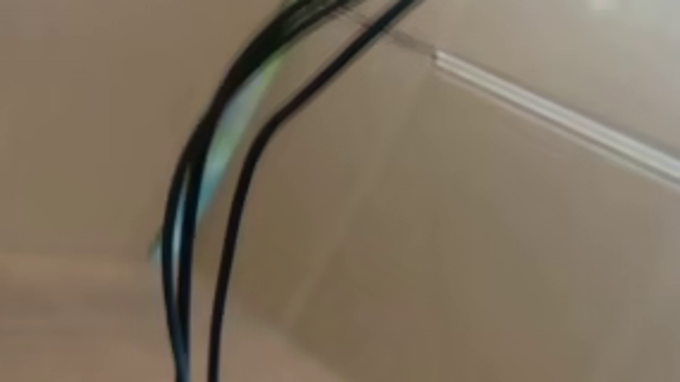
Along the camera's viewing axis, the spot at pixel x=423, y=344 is 1.023 meters out.
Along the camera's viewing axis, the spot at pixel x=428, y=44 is 1.062 meters out.
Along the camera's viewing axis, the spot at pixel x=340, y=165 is 1.098 meters out.
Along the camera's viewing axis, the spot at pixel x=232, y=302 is 1.116 meters out.
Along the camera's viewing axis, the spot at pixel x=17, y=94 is 0.789 meters out.
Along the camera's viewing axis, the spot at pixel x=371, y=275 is 1.062 meters out.
